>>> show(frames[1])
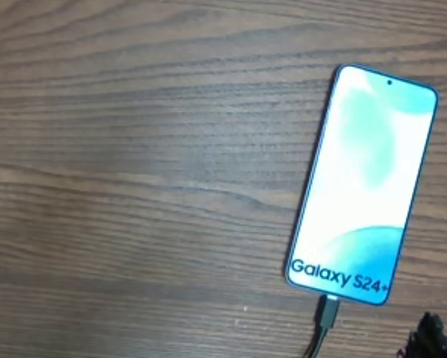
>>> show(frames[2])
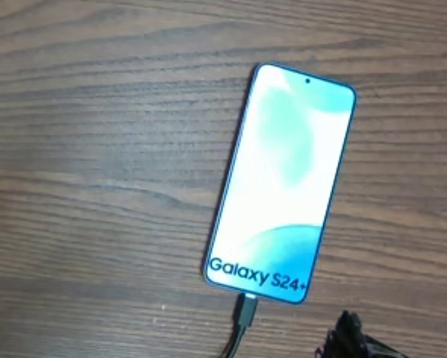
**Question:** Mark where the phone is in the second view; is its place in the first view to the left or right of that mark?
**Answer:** Right.

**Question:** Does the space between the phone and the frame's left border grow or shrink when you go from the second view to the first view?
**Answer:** Grow.

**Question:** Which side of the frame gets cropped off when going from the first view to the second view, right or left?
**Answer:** Left.

